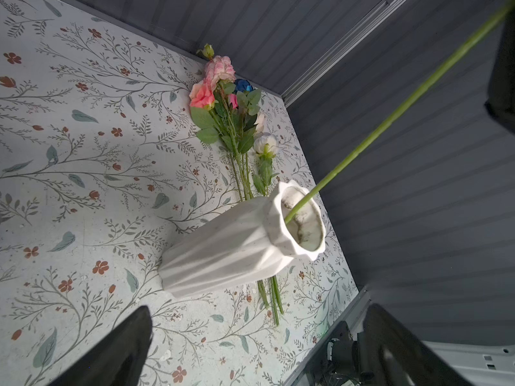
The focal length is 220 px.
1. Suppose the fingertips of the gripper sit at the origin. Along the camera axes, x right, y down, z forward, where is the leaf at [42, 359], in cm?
(-21.7, 10.5, 12.3)
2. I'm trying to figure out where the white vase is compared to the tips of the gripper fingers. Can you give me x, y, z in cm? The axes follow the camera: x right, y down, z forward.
(-1.2, -0.7, 10.1)
